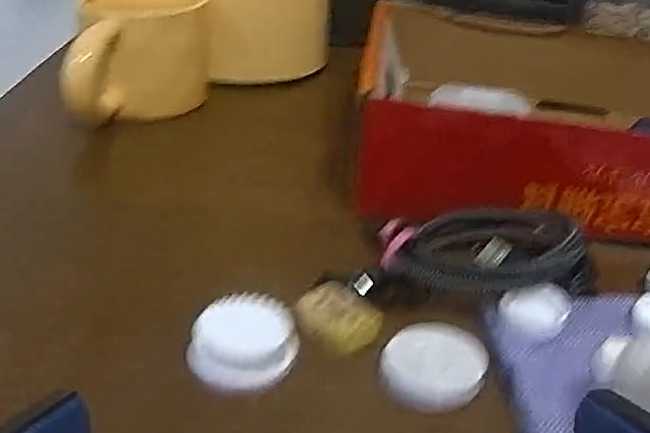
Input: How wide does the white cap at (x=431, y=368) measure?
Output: 4.1 cm
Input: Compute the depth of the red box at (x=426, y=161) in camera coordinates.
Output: 38.3 cm
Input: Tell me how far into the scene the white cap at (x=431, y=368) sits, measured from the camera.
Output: 28.9 cm
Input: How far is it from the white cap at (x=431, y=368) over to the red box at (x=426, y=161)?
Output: 12.8 cm
